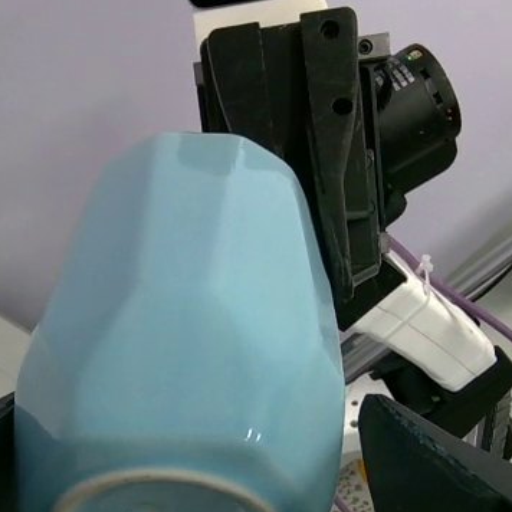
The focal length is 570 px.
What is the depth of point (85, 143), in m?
0.632
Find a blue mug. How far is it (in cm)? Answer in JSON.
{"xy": [181, 389], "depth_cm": 9.9}
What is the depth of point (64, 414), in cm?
10.2
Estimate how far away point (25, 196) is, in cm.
66.0
